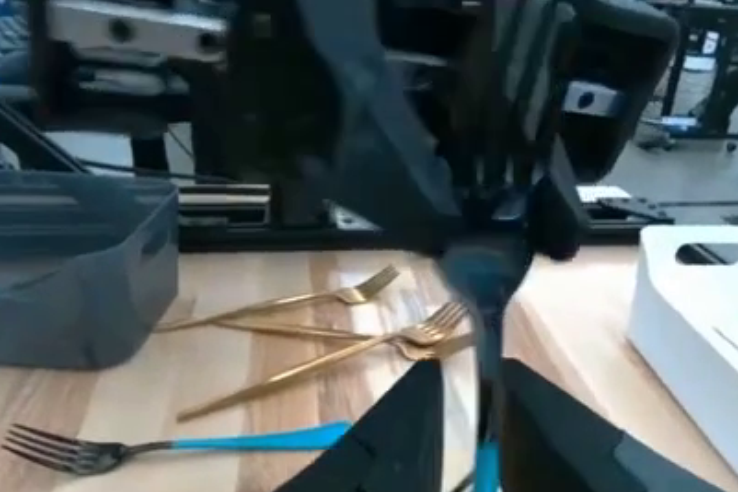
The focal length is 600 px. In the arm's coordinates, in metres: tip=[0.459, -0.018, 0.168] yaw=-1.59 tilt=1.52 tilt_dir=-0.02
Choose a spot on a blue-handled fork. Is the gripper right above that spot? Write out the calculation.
Blue-handled fork: pixel (74, 456)
Where the gripper would land: below the picture
Error right in the picture ≈ -0.178 m
Error up in the picture ≈ 0.152 m
Picture right, in the arm's axes = (cos(yaw), sin(yaw)) = (cos(-1.59), sin(-1.59)) = (-0.019, -1.000)
Picture up, in the arm's axes = (-sin(yaw), cos(yaw)) = (1.000, -0.019)
Move = error right · picture right + error up · picture up = -0.178 · (-0.019, -1.000) + 0.152 · (1.000, -0.019) = (0.155, 0.175) m
Goal = tip + move = (0.459, -0.018) + (0.155, 0.175) = (0.614, 0.157) m
Length of the move = √(0.155² + 0.175²) = 0.234 m
Lined up (within 0.02 m)? 0.234 ≥ 0.02, so no
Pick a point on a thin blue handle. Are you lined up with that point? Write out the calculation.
Thin blue handle: pixel (282, 443)
Where the gripper would land: below the picture
Error right in the picture ≈ -0.074 m
Error up in the picture ≈ 0.171 m
Picture right, in the arm's axes = (cos(yaw), sin(yaw)) = (cos(-1.59), sin(-1.59)) = (-0.019, -1.000)
Picture up, in the arm's axes = (-sin(yaw), cos(yaw)) = (1.000, -0.019)
Move = error right · picture right + error up · picture up = -0.074 · (-0.019, -1.000) + 0.171 · (1.000, -0.019) = (0.172, 0.071) m
Goal = tip + move = (0.459, -0.018) + (0.172, 0.071) = (0.631, 0.053) m
Length of the move = √(0.172² + 0.071²) = 0.186 m
Lined up (within 0.02 m)? 0.186 ≥ 0.02, so no
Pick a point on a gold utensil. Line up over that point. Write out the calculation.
Gold utensil: pixel (433, 328)
Where the gripper would land: below the picture
Error right in the picture ≈ 0.012 m
Error up in the picture ≈ 0.286 m
Picture right, in the arm's axes = (cos(yaw), sin(yaw)) = (cos(-1.59), sin(-1.59)) = (-0.019, -1.000)
Picture up, in the arm's axes = (-sin(yaw), cos(yaw)) = (1.000, -0.019)
Move = error right · picture right + error up · picture up = 0.012 · (-0.019, -1.000) + 0.286 · (1.000, -0.019) = (0.286, -0.017) m
Goal = tip + move = (0.459, -0.018) + (0.286, -0.017) = (0.745, -0.035) m
Length of the move = √(0.286² + (-0.017)²) = 0.287 m
Lined up before the move (within 0.02 m)? 0.287 ≥ 0.02, so no
